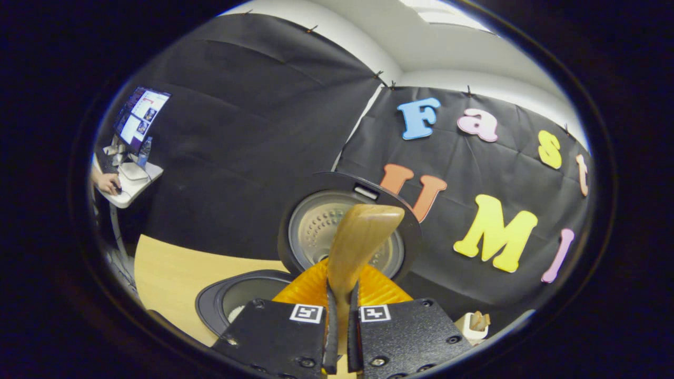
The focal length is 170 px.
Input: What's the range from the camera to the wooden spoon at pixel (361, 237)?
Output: Its depth is about 8.9 centimeters.
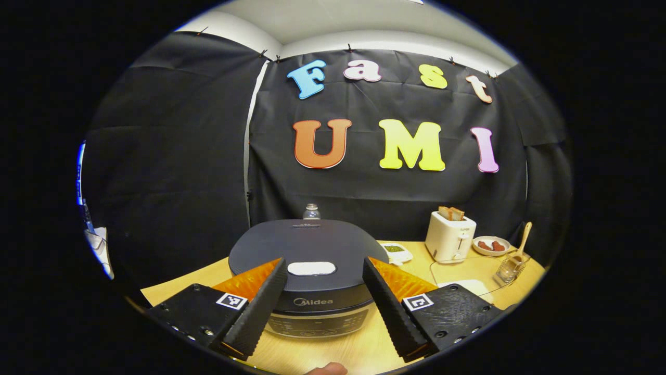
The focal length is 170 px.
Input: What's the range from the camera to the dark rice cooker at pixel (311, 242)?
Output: Its depth is about 22.0 centimeters.
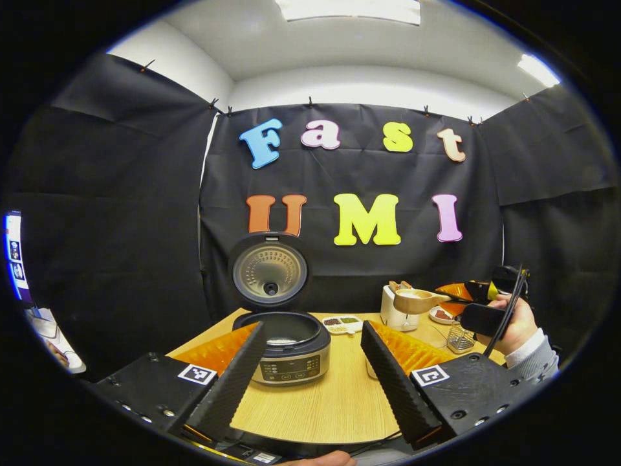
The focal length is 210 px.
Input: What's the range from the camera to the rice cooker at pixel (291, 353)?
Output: Its depth is about 32.3 centimeters.
